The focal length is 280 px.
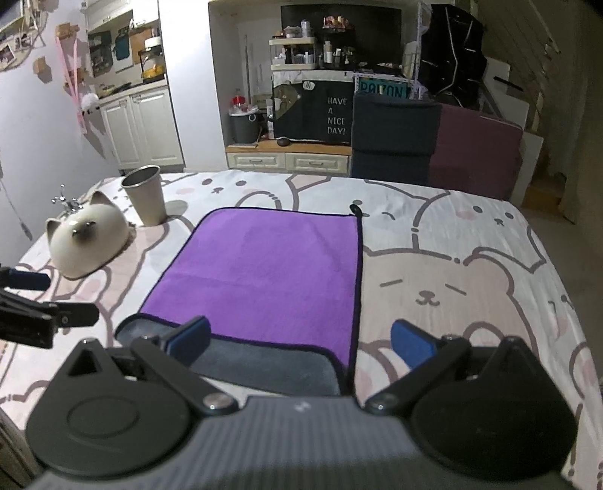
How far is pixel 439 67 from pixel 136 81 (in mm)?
2720

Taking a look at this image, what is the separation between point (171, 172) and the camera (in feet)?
7.80

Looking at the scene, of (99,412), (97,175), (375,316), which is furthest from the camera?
(97,175)

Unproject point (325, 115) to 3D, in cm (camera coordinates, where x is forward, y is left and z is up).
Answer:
(189.2, -17.6, 104.3)

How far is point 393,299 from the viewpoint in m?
0.36

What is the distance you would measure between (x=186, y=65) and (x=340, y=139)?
1345 millimetres

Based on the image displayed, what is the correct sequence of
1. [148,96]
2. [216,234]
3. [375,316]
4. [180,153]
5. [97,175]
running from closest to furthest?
1. [375,316]
2. [216,234]
3. [97,175]
4. [148,96]
5. [180,153]

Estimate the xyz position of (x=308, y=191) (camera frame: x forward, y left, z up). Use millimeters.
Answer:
(569, -12, 134)

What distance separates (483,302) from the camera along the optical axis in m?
0.34

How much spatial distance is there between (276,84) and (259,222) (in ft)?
5.86

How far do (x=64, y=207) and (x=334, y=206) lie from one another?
51.0cm

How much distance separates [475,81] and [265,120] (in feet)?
5.50

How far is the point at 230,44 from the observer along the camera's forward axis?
1.73 m

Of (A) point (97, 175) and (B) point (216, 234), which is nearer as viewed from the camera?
(B) point (216, 234)

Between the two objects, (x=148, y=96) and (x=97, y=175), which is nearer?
(x=97, y=175)

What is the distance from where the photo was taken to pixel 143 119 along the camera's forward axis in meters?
2.00

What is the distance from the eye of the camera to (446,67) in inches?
52.12

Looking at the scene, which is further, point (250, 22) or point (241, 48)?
point (241, 48)

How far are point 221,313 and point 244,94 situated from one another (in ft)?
7.75

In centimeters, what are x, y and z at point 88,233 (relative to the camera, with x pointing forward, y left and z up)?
(37.8, 36.7, 4.0)

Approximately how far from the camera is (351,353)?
30.1 cm

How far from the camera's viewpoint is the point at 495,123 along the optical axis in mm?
1355

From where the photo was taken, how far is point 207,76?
169.5 cm
